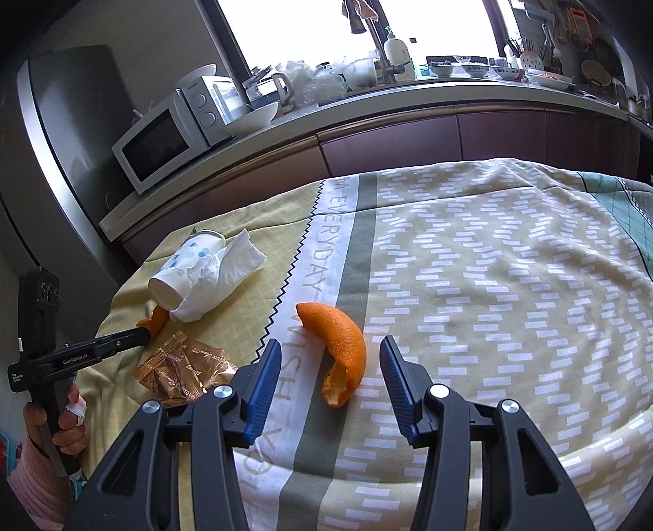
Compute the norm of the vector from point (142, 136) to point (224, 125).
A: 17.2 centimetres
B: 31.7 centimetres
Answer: B
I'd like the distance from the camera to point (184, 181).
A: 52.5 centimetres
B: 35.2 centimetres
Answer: A
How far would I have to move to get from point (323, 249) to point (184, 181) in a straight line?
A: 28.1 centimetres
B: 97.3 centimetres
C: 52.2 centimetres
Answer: C
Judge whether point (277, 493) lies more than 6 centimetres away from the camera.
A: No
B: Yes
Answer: B
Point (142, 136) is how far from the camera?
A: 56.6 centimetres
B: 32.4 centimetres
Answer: A
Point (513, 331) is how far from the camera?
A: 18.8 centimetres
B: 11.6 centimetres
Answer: B
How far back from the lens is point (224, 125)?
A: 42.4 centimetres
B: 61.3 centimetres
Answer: B
